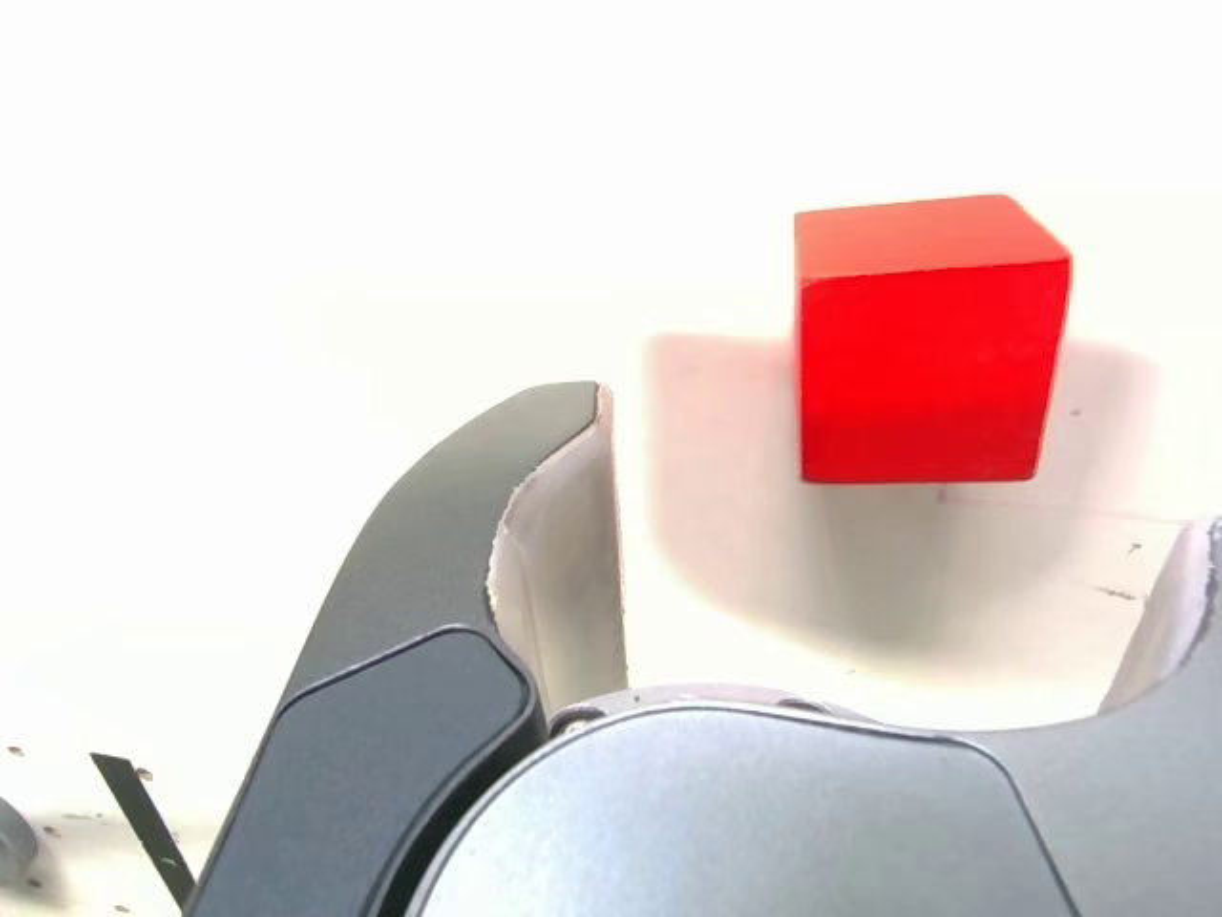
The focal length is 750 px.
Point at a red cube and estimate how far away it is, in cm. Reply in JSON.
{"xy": [930, 300], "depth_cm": 11.7}
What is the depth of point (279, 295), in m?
0.186
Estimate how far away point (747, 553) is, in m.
0.200
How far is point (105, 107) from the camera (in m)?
0.170
